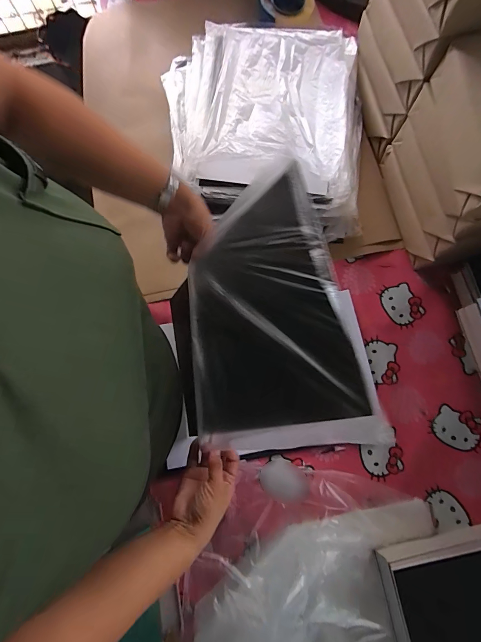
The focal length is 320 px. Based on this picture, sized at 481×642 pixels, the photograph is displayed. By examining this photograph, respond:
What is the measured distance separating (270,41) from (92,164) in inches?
21.90

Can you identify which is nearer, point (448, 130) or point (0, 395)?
point (0, 395)

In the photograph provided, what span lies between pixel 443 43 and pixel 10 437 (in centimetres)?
69.6

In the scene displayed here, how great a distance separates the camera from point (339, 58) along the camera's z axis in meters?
0.671

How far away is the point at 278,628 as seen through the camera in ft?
1.517

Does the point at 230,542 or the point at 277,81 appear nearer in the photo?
the point at 230,542

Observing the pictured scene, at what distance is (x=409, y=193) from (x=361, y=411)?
0.523 metres

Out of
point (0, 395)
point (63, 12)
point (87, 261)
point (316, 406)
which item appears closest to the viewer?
point (0, 395)

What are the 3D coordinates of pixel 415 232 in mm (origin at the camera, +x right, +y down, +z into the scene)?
(331, -166, 610)

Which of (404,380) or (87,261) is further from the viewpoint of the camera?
(404,380)

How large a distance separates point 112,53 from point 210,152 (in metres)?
0.437

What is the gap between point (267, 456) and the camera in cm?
55.5

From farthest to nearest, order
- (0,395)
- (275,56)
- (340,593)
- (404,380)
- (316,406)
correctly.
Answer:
(275,56)
(404,380)
(340,593)
(316,406)
(0,395)

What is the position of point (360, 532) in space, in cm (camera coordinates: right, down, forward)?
(19.0, 33.4, 51.3)

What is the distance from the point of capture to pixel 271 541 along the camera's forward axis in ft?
1.690

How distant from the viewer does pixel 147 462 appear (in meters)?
0.238

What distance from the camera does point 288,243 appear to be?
33.1cm

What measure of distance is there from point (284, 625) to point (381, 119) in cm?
88.8

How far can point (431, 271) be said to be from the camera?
2.043ft

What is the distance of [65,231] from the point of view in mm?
212

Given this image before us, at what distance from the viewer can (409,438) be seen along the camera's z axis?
1.847ft

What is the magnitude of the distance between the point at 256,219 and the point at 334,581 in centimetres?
53.3

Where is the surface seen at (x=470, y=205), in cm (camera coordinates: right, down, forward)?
(31.3, -15.8, 44.0)
